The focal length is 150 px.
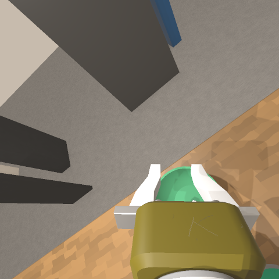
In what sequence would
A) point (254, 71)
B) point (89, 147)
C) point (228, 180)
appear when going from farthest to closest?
point (89, 147) → point (254, 71) → point (228, 180)

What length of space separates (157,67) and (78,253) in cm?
142.3

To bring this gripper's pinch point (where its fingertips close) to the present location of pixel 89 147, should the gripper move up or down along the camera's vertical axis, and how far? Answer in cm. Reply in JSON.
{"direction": "down", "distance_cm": 7.0}

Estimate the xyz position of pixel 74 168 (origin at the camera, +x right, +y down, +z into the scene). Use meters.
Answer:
(-0.733, 0.336, 1.806)

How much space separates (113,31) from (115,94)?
49.3 centimetres

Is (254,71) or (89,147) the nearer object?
(254,71)

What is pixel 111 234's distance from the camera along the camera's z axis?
27.7cm

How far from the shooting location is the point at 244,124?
0.740ft

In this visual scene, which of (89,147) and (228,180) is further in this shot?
(89,147)

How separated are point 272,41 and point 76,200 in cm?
223.3

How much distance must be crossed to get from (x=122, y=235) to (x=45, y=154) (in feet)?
5.588

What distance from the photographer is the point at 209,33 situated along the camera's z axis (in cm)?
149.6

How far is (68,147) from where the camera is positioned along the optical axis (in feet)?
6.642

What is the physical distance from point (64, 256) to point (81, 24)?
1.167m

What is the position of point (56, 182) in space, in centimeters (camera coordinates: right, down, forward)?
(-65.4, 34.1, 127.0)

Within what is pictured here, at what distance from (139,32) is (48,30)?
0.583m

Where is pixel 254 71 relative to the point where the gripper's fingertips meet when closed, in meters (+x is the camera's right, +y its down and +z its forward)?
(0.871, -0.563, 0.982)

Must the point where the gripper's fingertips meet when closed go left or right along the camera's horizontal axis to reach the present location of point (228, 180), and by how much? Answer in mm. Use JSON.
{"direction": "right", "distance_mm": 94}

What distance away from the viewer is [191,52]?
153.5 centimetres

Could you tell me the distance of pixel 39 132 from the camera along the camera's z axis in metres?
1.809

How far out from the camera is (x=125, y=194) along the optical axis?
1.333 m

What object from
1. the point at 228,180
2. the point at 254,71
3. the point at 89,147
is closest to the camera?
the point at 228,180

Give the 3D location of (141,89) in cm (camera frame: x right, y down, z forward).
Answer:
(2.5, -48.7, 149.6)

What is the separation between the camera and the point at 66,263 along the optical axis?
0.305 metres

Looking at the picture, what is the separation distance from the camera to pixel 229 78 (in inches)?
47.80
